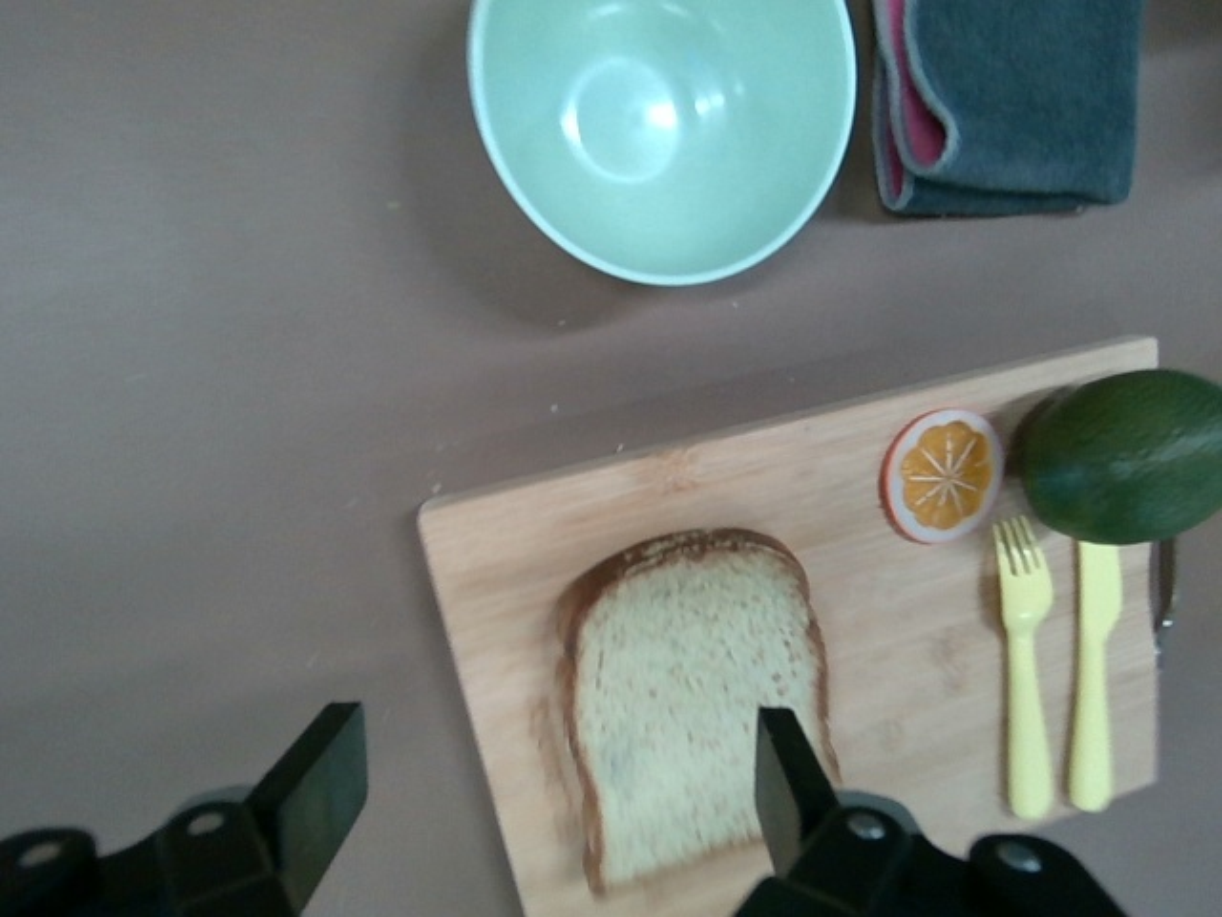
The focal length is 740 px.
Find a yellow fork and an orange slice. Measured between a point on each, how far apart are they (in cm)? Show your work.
Yellow fork: pixel (1030, 669), depth ≈ 34.6 cm
Orange slice: pixel (940, 476), depth ≈ 31.3 cm
Difference in the image plane ≈ 10.8 cm
Depth difference = 34.6 − 31.3 = 3.3 cm
Total distance = √(difference in the image plane² + depth difference²) = √(10.8² + 3.3²) = 11.3 cm
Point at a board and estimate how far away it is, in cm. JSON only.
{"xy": [556, 770], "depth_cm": 30.8}
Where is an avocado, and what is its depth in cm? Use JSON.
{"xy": [1125, 453], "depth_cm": 27.2}
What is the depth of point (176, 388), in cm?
25.9
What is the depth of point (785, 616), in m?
0.297
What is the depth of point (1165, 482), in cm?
27.1
